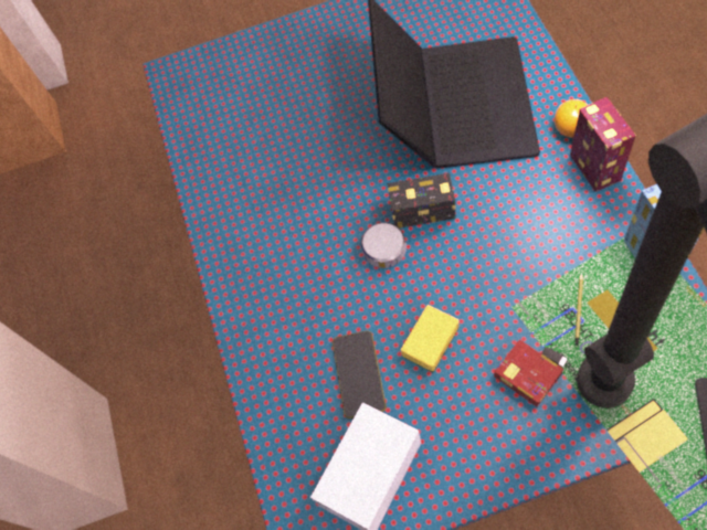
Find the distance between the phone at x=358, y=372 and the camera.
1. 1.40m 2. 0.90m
1. 1.40m
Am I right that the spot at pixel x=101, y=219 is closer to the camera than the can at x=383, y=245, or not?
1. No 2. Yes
1. No
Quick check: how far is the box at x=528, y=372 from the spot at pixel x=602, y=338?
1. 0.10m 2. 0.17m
2. 0.17m
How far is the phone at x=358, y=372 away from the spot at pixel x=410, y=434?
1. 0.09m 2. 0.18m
2. 0.18m
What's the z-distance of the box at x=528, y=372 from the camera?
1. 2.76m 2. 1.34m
2. 1.34m
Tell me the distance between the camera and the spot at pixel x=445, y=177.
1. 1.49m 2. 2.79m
1. 1.49m
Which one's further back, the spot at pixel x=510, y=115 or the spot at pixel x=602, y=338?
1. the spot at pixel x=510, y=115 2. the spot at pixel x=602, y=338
1. the spot at pixel x=510, y=115
